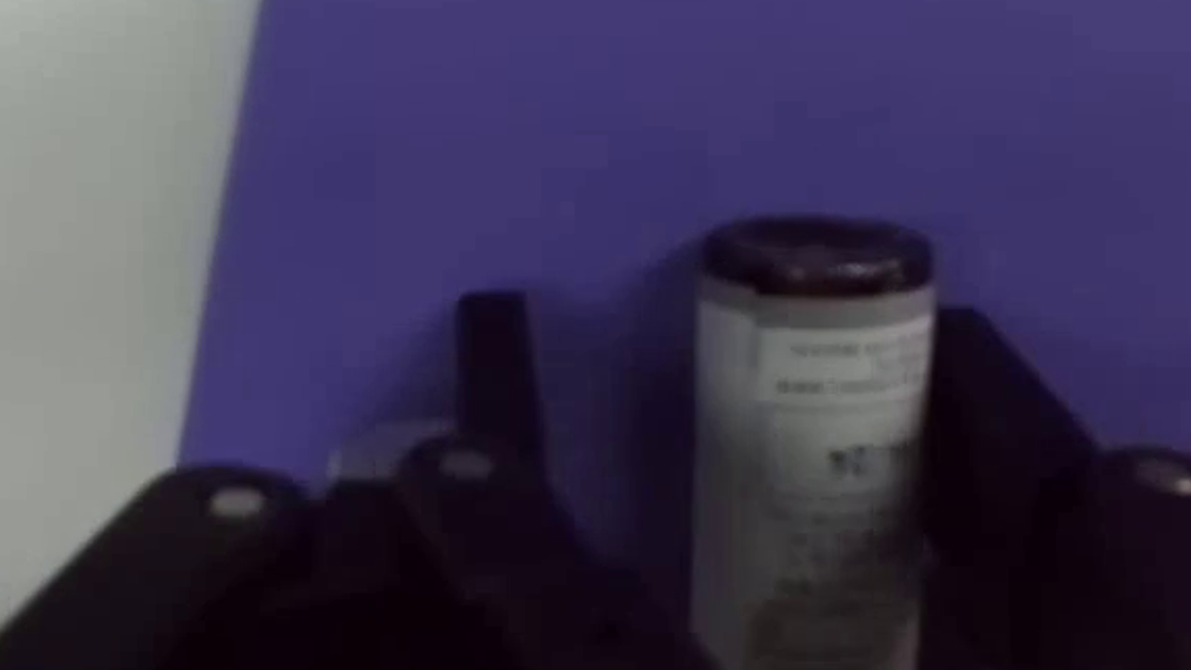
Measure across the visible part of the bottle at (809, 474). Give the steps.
Actual size ≈ 2.3 cm
Endpoints: (693, 473), (920, 476)
Apparent size = √((920 − 693)² + (476 − 473)²) = 227 px
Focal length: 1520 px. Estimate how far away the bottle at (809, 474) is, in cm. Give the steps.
Distance from the camera = focal length × actual size / apparent size = 1520 × 2.3 / 227 = 15.4 cm
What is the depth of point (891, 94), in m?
0.167
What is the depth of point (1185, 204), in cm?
17.0
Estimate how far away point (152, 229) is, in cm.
17.0
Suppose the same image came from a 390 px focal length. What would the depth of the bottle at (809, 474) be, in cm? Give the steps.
Distance from the camera = focal length × actual size / apparent size = 390 × 2.3 / 227 = 4.0 cm
